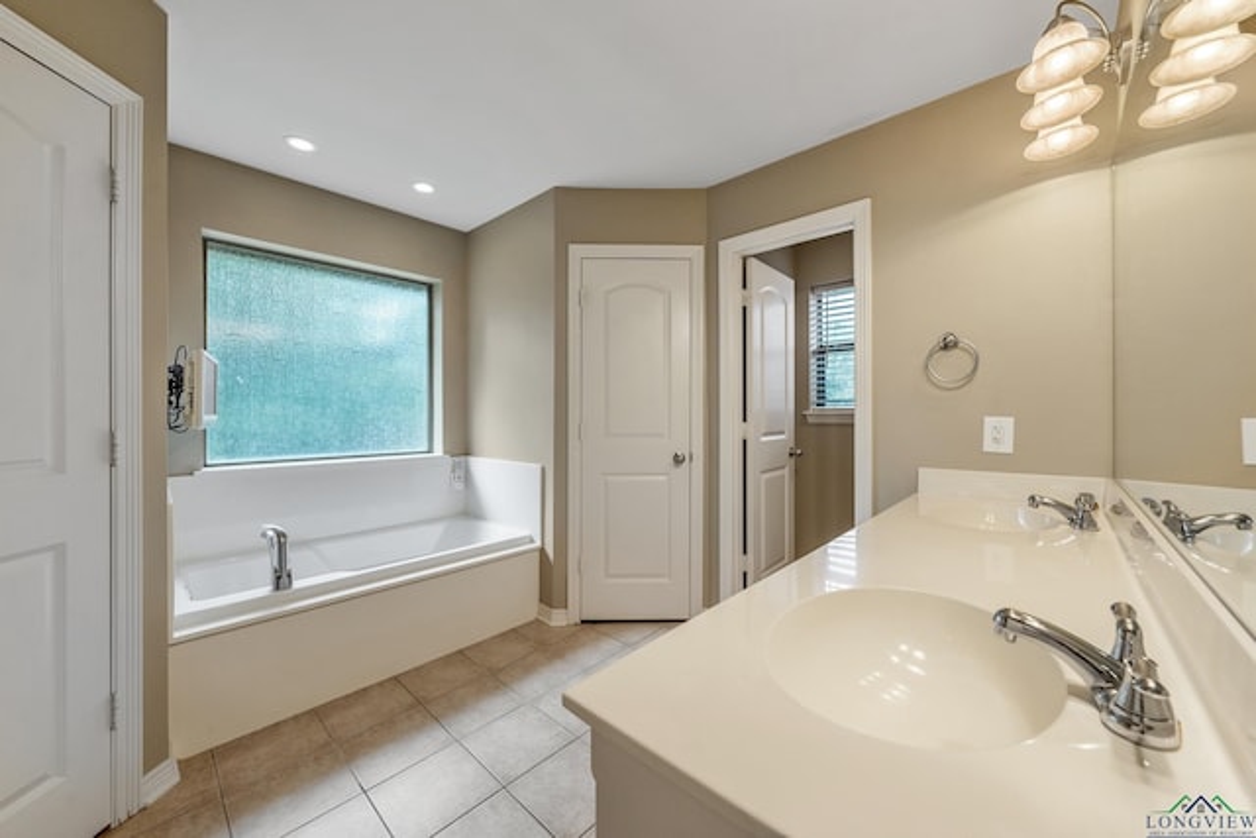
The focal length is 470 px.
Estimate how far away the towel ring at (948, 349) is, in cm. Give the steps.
Opposite edges: (951, 331), (951, 391)
Real size ≈ 22.1 cm
Size in pixels = 391 - 331 = 60 px
Distance = focal length × real size / size in pixels = 470 × 22.1 / 60 = 173.1 cm
